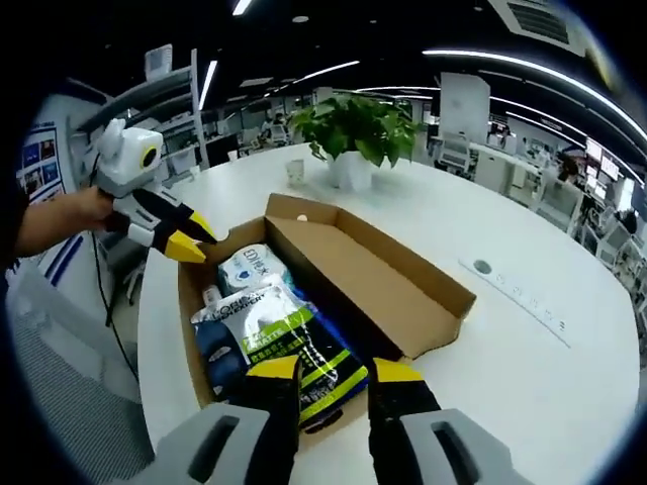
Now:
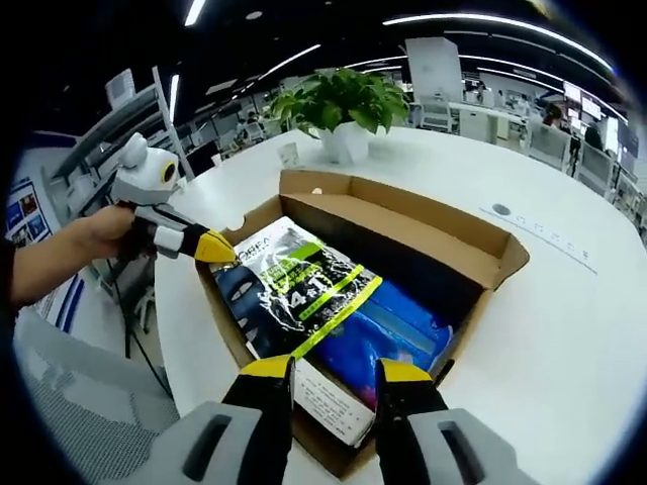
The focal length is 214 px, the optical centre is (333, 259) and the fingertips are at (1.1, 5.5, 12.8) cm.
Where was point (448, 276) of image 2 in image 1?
[375, 331]
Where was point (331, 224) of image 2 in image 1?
[300, 257]
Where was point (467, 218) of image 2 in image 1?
[434, 273]
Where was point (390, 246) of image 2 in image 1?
[339, 291]
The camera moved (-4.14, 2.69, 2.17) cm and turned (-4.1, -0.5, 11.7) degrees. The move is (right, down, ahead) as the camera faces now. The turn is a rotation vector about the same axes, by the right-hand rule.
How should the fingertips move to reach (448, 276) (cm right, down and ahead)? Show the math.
Match in image 1: (375, 331)
Lens distortion: too large to triangulate
Depth ~ 14.8 cm
Right of the camera ~ 8.8 cm
Down from the camera ~ 1.3 cm
From the fingertips = (right, down, depth) - fingertips = (8.8, 1.3, 14.8) - (1.1, 5.5, 12.8) = (7.7, -4.2, 2.0) cm
Would the fingertips close on that exact spot? no
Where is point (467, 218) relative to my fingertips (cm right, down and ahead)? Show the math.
Match in image 1: (434, 273)
Lens distortion: too large to triangulate
Depth ~ 24.8 cm
Right of the camera ~ 18.3 cm
Down from the camera ~ -5.5 cm
From the fingertips = (right, down, depth) - fingertips = (18.3, -5.5, 24.8) - (1.1, 5.5, 12.8) = (17.2, -11.0, 12.0) cm
Would the fingertips close on that exact spot? no
